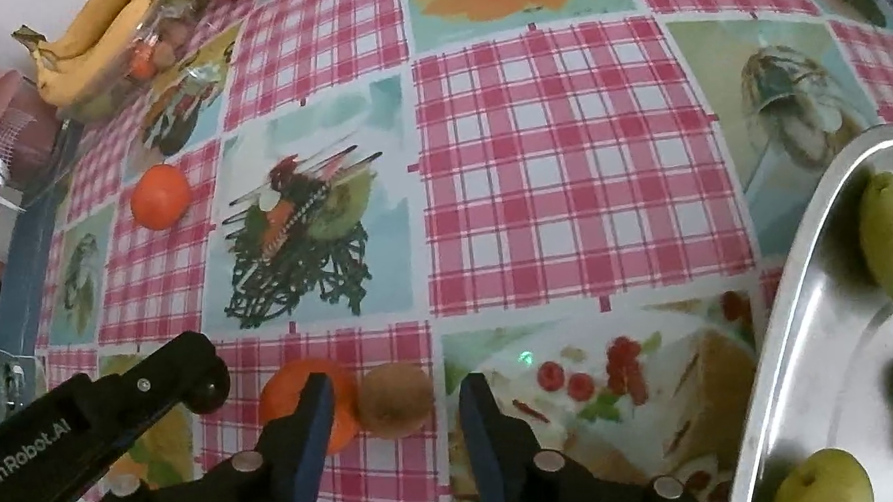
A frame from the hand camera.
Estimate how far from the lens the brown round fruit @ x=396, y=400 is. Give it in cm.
Seen from the camera, the brown round fruit @ x=396, y=400 lies at a depth of 12.1 centimetres.
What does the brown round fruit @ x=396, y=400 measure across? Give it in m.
The brown round fruit @ x=396, y=400 is approximately 0.023 metres in width.
